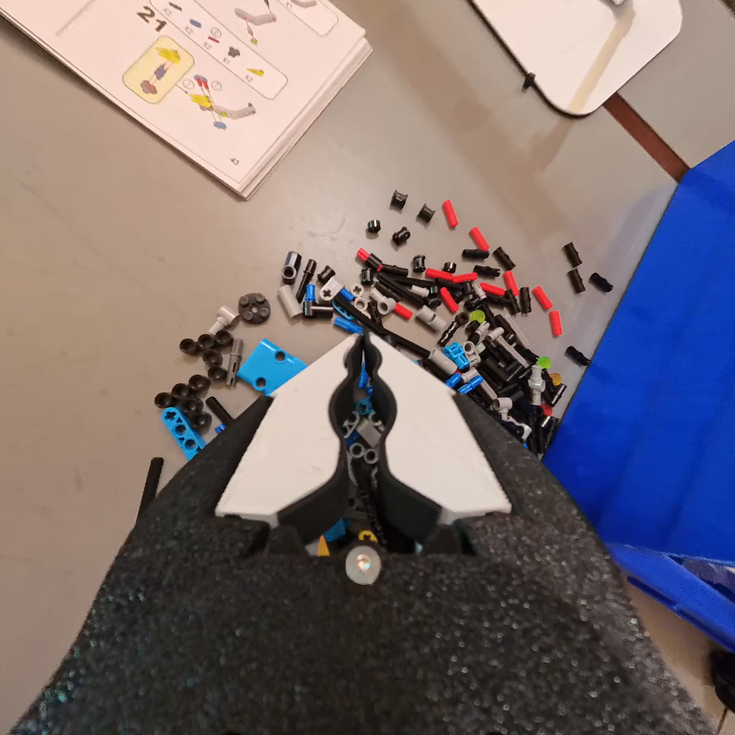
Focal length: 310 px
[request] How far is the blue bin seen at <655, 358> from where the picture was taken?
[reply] 15.8 centimeters
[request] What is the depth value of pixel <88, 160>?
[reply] 14.9 centimeters
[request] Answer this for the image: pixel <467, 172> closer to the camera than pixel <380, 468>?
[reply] no
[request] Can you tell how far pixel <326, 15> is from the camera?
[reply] 18.0 centimeters
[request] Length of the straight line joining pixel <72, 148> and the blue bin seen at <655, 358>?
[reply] 30.7 centimeters
